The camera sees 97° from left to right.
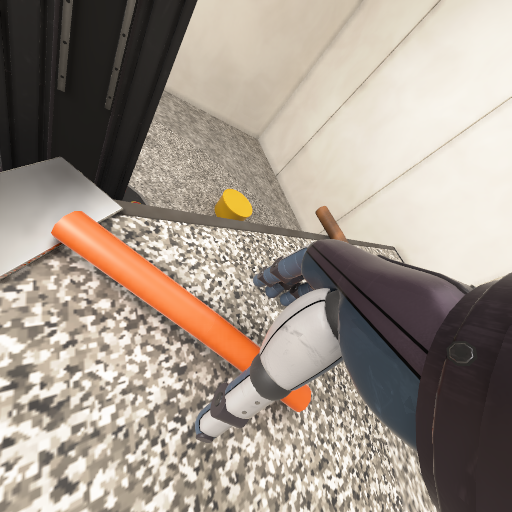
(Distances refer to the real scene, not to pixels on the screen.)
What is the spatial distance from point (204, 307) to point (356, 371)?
0.102m

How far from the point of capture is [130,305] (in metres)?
0.136

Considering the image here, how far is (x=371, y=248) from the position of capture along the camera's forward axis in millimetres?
498

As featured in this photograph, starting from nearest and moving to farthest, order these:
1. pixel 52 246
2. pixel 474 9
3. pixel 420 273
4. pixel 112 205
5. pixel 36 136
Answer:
pixel 420 273 < pixel 52 246 < pixel 112 205 < pixel 36 136 < pixel 474 9

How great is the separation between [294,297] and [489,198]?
1664mm

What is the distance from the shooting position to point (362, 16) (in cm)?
174.9

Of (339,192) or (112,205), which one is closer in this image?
(112,205)

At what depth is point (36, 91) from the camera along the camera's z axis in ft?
1.432

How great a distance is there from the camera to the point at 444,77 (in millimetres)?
1383

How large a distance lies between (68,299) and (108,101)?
0.554 m

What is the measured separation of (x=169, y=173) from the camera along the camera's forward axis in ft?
4.515

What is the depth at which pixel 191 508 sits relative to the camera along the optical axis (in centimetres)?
10.8

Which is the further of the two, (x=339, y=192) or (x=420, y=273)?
(x=339, y=192)

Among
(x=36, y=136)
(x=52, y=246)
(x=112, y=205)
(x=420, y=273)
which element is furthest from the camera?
(x=36, y=136)

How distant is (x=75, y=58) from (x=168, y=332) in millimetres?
563

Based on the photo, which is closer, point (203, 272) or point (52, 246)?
point (52, 246)

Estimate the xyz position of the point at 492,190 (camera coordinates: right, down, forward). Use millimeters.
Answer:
(1280, -354, 1226)

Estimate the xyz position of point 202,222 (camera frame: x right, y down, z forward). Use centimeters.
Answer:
(-5.0, -3.1, 21.1)

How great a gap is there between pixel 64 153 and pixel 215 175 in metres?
1.184

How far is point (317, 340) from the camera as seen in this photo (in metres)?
0.072

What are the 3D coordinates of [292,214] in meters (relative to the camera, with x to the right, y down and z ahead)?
(0.346, -0.394, 2.149)

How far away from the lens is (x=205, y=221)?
0.214 metres

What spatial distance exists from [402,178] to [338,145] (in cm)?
59.9
